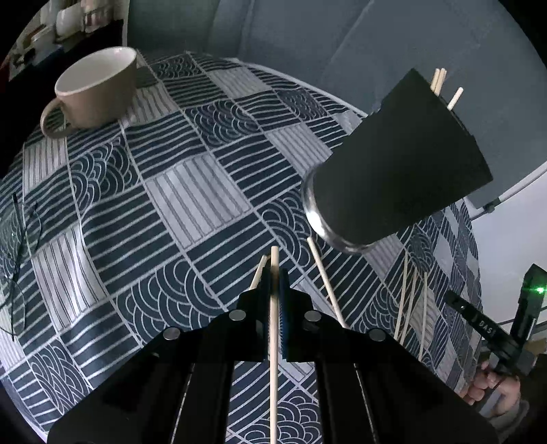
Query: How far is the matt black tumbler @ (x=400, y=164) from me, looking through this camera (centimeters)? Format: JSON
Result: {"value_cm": 12.1}
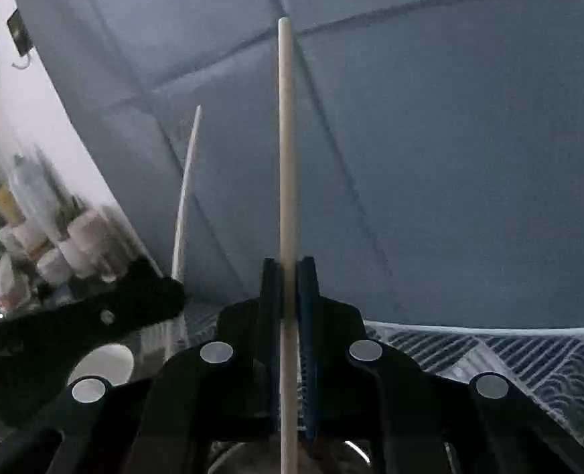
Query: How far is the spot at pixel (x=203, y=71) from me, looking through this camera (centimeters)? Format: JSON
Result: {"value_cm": 32.8}
